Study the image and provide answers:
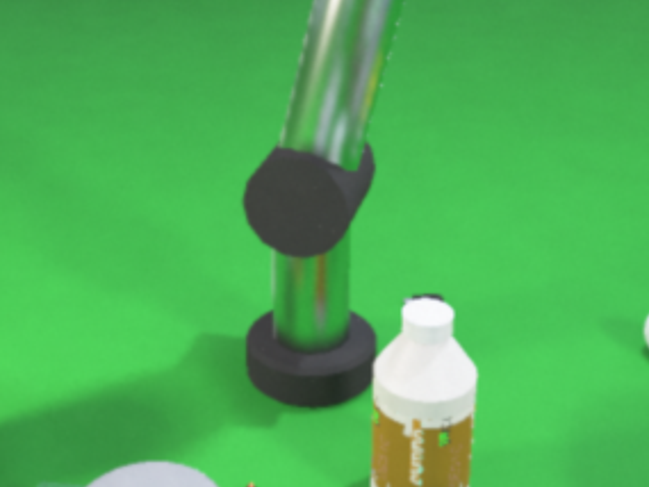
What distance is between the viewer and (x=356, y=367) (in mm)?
788

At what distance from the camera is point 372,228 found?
3.450 ft

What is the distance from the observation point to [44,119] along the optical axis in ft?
4.307

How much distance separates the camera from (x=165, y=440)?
75.8 cm

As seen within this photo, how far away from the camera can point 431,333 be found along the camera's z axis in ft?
2.100

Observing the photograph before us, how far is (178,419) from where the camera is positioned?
0.779 m
